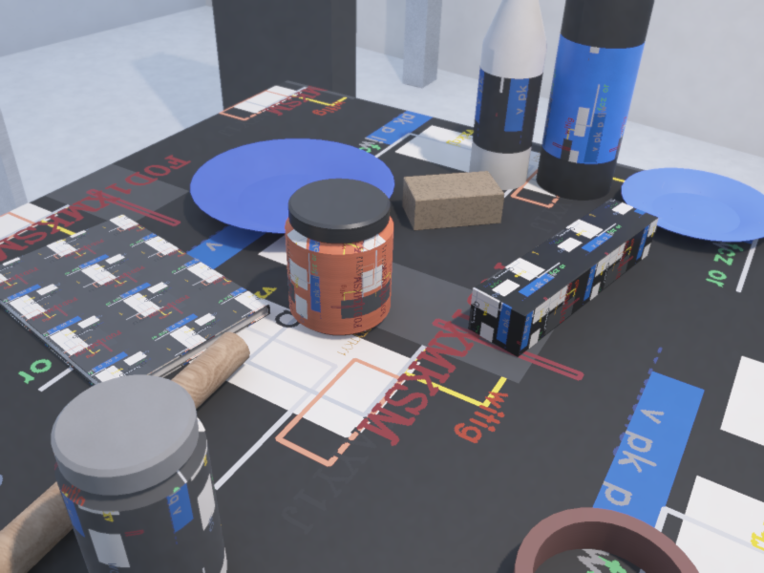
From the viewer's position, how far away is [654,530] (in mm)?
378

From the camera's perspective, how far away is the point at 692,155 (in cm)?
266.1

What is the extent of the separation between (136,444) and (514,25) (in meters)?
0.512

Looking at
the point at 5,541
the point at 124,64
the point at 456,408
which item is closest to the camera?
the point at 5,541

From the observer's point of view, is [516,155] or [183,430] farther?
[516,155]

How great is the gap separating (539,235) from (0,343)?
0.450 meters

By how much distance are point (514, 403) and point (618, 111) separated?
331 millimetres

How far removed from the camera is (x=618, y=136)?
69.2cm

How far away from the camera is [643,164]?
8.478 feet

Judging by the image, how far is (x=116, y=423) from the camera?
0.303 meters

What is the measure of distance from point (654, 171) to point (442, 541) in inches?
19.55

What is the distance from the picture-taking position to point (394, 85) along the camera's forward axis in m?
3.168

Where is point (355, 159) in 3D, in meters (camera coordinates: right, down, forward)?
(-0.027, -0.129, 0.740)

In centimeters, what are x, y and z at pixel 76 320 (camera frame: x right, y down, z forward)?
(-22.3, 2.5, 53.0)

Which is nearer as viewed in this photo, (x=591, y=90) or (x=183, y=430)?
(x=183, y=430)

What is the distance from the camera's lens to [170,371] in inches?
19.74

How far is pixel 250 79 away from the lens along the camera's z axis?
2.096 m
